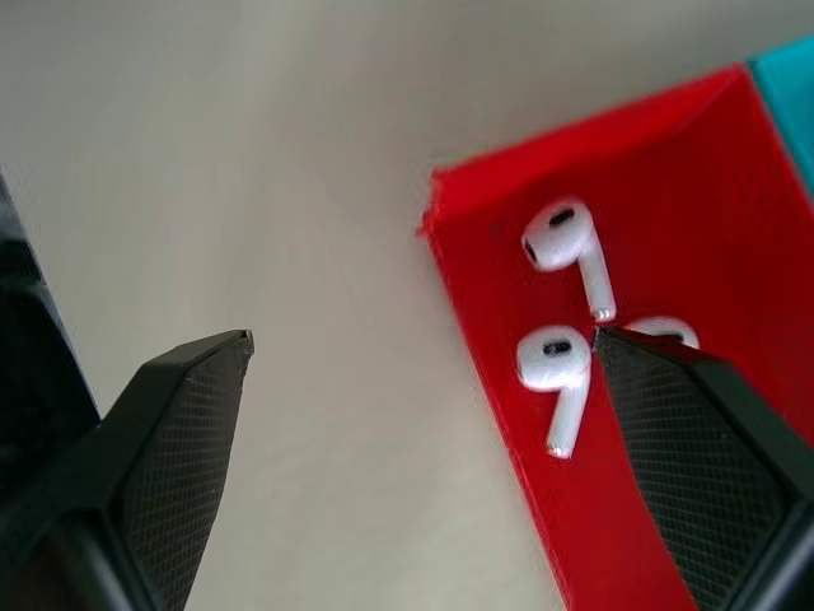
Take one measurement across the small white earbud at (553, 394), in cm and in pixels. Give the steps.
True size: about 4.1 cm
Endpoints: (553, 326), (553, 455)
Size in the image = 455 - 326 = 129 px
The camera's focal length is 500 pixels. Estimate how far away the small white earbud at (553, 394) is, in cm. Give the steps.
Depth = focal length * true size / size in the image = 500 * 4.1 / 129 = 15.9 cm
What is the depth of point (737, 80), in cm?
13.9
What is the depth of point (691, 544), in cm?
7.1
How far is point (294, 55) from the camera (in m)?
0.184
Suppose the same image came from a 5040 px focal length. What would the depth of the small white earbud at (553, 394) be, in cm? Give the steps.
Depth = focal length * true size / size in the image = 5040 * 4.1 / 129 = 160.2 cm
